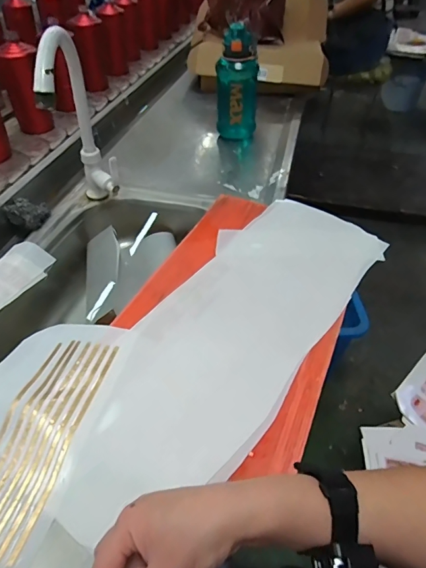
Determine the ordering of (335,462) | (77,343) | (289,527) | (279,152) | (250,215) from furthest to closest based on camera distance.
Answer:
(335,462)
(279,152)
(250,215)
(77,343)
(289,527)

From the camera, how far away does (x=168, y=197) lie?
2.561ft

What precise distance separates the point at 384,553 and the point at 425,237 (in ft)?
5.51

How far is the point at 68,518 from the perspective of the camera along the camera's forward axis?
366mm

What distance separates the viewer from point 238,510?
11.00 inches

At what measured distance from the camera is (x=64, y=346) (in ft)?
1.67

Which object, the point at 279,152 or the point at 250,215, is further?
the point at 279,152

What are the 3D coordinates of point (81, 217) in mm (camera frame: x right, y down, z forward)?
(-250, -126, 757)

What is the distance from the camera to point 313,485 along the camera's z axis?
0.31 meters

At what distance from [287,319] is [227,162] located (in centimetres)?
49.4

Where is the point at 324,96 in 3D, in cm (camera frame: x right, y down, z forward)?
(70.4, -118.2, 251.0)

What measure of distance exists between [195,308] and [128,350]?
0.10 meters

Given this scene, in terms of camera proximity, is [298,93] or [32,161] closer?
[32,161]

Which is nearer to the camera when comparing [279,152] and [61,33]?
[61,33]

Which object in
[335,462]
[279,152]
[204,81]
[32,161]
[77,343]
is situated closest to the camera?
[77,343]

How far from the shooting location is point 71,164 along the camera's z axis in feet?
2.92

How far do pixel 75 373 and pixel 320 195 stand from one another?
66.07 inches

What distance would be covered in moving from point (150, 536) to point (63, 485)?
0.15 metres

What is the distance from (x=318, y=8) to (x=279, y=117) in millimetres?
592

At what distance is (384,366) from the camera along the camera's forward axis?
1.33 meters

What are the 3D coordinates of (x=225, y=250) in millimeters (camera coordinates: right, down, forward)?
(21, -55, 640)

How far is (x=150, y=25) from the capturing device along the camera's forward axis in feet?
4.64

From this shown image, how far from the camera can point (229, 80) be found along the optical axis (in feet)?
2.85
